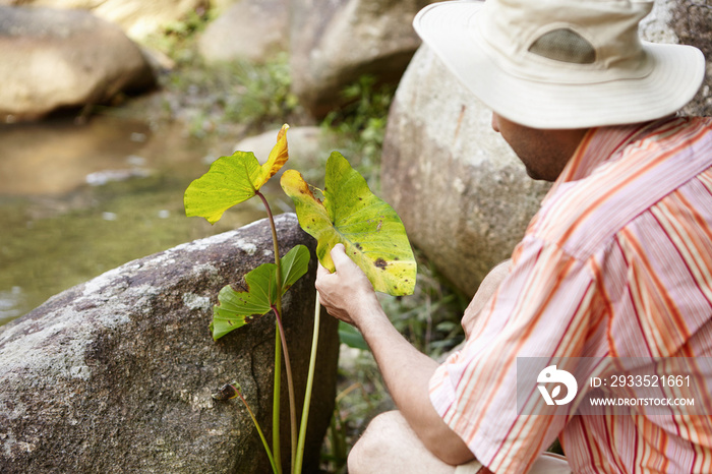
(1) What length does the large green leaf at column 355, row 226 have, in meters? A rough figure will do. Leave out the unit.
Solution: 0.3
